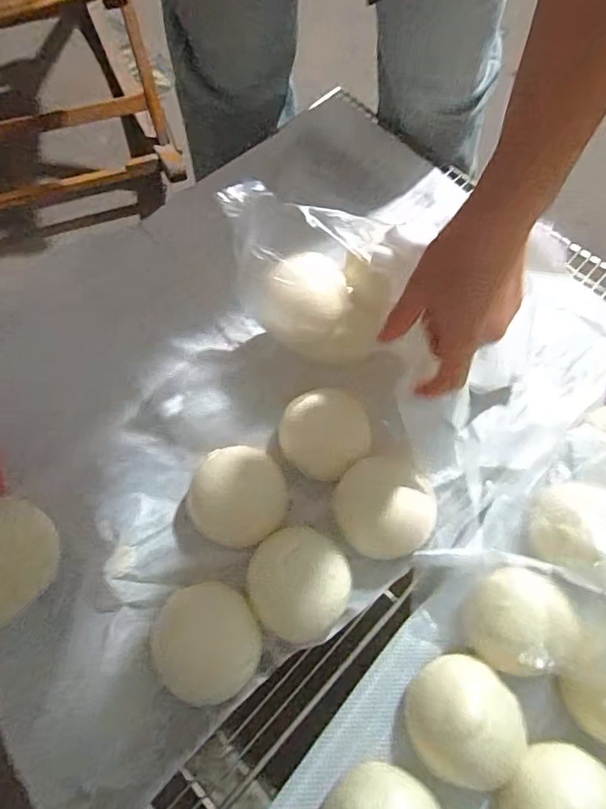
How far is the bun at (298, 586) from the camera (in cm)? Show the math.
Edge pixels: (298, 526), (298, 646)
Physical size: about 9.7 cm
Size in pixels = 646 - 526 = 120 px
Focal length: about 470 px
Depth = focal length * physical size / size in pixels = 470 * 9.7 / 120 = 38.0 cm
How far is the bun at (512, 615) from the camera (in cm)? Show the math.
Edge pixels: (461, 621), (578, 622)
Physical size: about 9.2 cm
Size in pixels = sqrt((578 - 461)^2 + (622 - 621)^2) = 117 px
Depth = focal length * physical size / size in pixels = 470 * 9.2 / 117 = 37.0 cm
